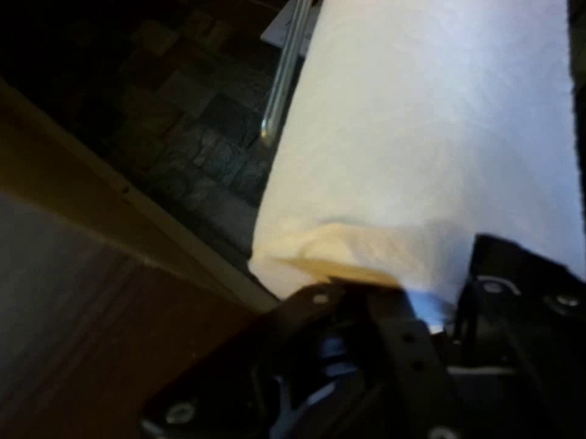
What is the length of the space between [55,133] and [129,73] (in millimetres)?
144

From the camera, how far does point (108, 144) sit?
2.166 ft

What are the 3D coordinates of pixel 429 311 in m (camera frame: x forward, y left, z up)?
(0.129, -0.040, -0.027)

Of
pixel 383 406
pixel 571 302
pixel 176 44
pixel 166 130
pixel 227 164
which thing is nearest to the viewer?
pixel 383 406

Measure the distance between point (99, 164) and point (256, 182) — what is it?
0.250m

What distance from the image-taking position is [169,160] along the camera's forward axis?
602 millimetres

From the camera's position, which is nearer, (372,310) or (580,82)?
(372,310)

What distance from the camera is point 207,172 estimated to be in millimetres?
570

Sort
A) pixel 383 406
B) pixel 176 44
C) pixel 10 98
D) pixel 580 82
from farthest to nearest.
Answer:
pixel 10 98, pixel 176 44, pixel 580 82, pixel 383 406

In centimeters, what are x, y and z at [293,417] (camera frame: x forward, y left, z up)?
(10.9, 0.0, -4.8)

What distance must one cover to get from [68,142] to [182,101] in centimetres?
19.1

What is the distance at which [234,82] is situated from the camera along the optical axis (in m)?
0.616

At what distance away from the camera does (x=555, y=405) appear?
72 mm

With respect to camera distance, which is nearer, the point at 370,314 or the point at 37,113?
the point at 370,314

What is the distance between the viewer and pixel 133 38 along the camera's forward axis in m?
0.741

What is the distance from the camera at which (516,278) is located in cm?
12.3

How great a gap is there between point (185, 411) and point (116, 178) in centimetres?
58.6

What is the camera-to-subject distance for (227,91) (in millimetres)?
613

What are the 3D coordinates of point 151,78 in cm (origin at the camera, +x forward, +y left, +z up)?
(68.4, 20.8, 20.9)

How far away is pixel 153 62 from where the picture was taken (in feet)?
2.289

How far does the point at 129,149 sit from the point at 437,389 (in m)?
0.629

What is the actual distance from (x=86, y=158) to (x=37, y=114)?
162mm

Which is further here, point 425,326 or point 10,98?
point 10,98
